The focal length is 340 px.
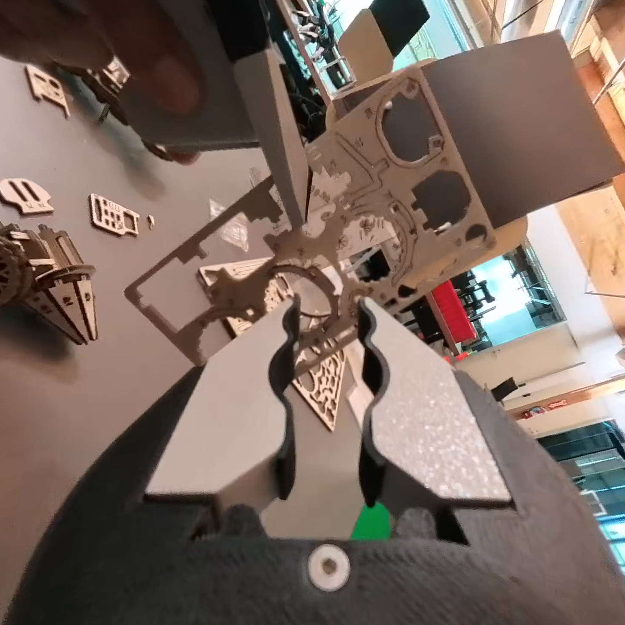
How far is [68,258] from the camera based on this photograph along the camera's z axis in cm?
20.9

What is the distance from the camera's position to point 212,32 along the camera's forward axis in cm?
12.1

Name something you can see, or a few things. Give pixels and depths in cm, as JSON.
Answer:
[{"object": "partly built wooden model", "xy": [18, 274], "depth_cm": 17.0}, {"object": "sheet", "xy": [368, 203], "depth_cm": 16.2}]

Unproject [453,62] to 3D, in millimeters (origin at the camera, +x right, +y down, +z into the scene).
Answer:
(232, -406, 573)

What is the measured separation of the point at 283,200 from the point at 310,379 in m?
0.300

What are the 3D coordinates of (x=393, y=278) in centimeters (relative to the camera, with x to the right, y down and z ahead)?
(4.2, -1.6, 17.3)

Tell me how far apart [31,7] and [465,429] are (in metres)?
0.183

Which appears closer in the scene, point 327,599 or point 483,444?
point 327,599

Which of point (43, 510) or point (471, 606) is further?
point (43, 510)

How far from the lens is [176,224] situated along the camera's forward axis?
33.8 centimetres

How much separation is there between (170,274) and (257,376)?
23.9 centimetres

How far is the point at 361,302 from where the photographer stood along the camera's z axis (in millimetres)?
130

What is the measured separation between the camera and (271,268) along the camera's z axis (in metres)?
0.171

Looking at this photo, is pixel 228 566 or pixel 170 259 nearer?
pixel 228 566

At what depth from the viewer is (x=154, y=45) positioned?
11.9 cm

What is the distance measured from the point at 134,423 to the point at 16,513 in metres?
0.133

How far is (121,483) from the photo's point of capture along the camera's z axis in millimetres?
65

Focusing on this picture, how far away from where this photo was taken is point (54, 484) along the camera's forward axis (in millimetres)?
169
